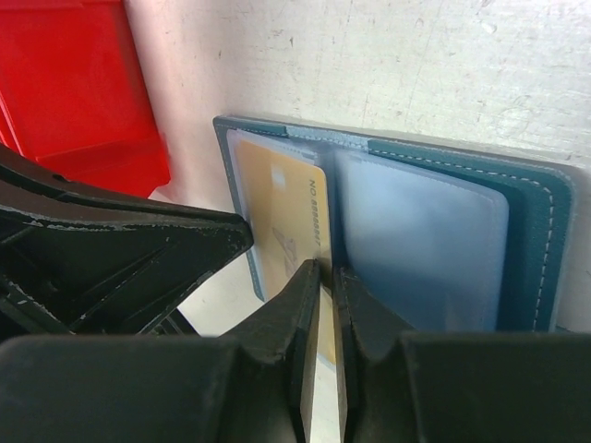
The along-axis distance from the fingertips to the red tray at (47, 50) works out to 5.1 inches.
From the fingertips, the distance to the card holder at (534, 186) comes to 3.2 inches.
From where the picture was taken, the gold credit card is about 6.1 inches away.
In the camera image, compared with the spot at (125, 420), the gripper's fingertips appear higher.
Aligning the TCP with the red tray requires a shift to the left.
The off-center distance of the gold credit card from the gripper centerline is 0.7 inches to the left.
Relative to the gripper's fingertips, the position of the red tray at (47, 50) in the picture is higher.
